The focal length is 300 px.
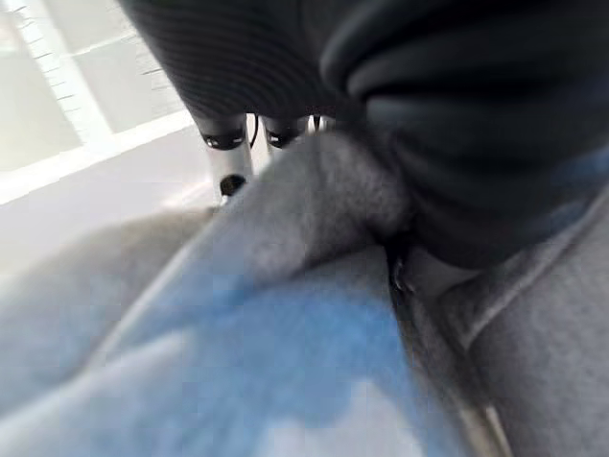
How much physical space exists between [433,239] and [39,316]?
0.306 ft

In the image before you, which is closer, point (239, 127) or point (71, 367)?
point (71, 367)

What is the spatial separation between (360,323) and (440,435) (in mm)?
29

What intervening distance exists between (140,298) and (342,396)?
0.162 feet

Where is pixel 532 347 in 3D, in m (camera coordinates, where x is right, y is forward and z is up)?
(0.054, 0.068, -0.028)

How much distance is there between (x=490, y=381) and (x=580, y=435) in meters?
0.020

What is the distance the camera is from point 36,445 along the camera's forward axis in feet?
0.159

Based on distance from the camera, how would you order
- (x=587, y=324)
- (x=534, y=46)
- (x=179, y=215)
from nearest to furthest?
(x=534, y=46)
(x=587, y=324)
(x=179, y=215)

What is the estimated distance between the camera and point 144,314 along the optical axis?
0.064 metres

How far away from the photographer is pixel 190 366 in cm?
5.9

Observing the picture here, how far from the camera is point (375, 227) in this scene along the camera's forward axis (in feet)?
0.270

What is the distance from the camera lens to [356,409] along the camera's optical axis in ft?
0.190

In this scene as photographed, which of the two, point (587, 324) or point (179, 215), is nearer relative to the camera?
point (587, 324)

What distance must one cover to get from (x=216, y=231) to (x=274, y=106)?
3.8 centimetres

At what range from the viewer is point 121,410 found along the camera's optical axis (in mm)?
52

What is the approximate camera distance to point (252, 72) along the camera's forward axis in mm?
73

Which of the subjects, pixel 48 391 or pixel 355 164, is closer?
pixel 48 391

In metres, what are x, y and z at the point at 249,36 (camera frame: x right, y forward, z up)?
(-0.011, 0.064, 0.039)

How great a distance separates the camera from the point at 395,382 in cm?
6.4

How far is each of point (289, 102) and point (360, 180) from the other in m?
0.028

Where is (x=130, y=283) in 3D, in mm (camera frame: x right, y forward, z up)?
(-42, 73, -13)

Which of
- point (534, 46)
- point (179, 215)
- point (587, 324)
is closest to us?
point (534, 46)

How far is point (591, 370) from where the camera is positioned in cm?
6.2
